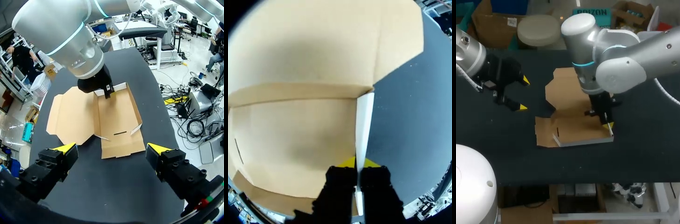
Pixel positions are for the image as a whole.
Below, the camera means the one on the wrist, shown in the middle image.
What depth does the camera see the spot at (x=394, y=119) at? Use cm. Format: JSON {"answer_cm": 10.1}
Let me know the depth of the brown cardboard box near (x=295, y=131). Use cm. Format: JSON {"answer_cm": 10.0}
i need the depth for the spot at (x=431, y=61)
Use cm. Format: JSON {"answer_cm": 10.4}
